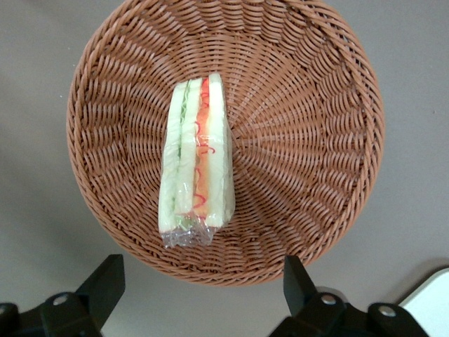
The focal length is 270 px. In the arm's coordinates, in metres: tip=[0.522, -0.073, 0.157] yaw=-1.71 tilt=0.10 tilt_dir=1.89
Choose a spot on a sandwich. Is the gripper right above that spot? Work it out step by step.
Sandwich: at (196, 164)
Where the gripper would land: (212, 238)
Offset right in the image: about -0.015 m
Offset up in the image: about 0.047 m
Image right, in the arm's axes = (cos(yaw), sin(yaw)) = (cos(-1.71), sin(-1.71)) = (-0.139, -0.990)
Image up, in the arm's axes = (-sin(yaw), cos(yaw)) = (0.990, -0.139)
Move = offset right * image right + offset up * image up = -0.015 * (-0.139, -0.990) + 0.047 * (0.990, -0.139) = (0.049, 0.008) m
Goal = tip + move = (0.522, -0.073) + (0.049, 0.008) = (0.571, -0.065) m
Distance to move = sqrt(0.049^2 + 0.008^2) = 0.050 m
Lined up (within 0.02 m)? 0.050 >= 0.02, so no
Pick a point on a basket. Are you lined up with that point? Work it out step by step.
Basket: at (294, 104)
Where the gripper would land: (212, 238)
Offset right in the image: about 0.070 m
Offset up in the image: about 0.093 m
Image right, in the arm's axes = (cos(yaw), sin(yaw)) = (cos(-1.71), sin(-1.71)) = (-0.139, -0.990)
Image up, in the arm's axes = (-sin(yaw), cos(yaw)) = (0.990, -0.139)
Move = offset right * image right + offset up * image up = 0.070 * (-0.139, -0.990) + 0.093 * (0.990, -0.139) = (0.082, -0.082) m
Goal = tip + move = (0.522, -0.073) + (0.082, -0.082) = (0.604, -0.155) m
Distance to move = sqrt(0.082^2 + (-0.082)^2) = 0.116 m
Lined up (within 0.02 m)? 0.116 >= 0.02, so no
